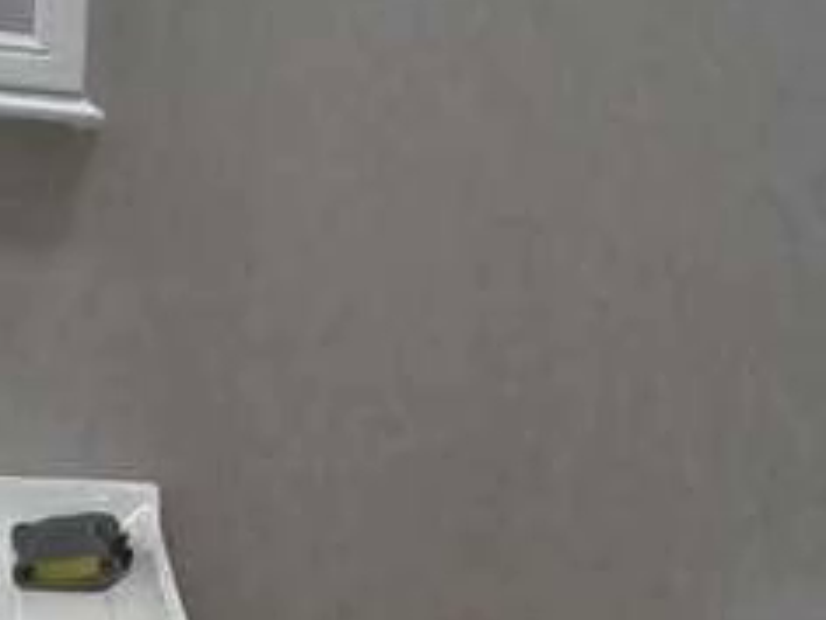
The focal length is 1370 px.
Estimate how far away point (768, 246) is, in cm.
138.8
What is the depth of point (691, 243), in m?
1.376
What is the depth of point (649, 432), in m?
1.409
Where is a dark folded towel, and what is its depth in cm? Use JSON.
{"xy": [75, 555], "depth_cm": 119.3}
